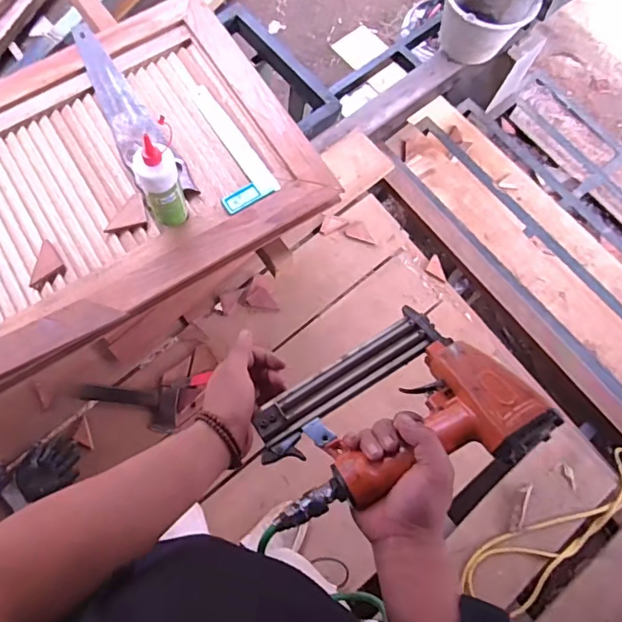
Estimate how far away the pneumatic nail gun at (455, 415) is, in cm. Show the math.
Endpoints: (277, 529), (506, 367)
Real span ≈ 26.3 cm
Span in pixels = √((506 − 277)² + (529 − 367)²) = 281 px
Focal length ≈ 490 px
Depth = focal length × real span / span in pixels = 490 × 26.3 / 281 = 45.9 cm
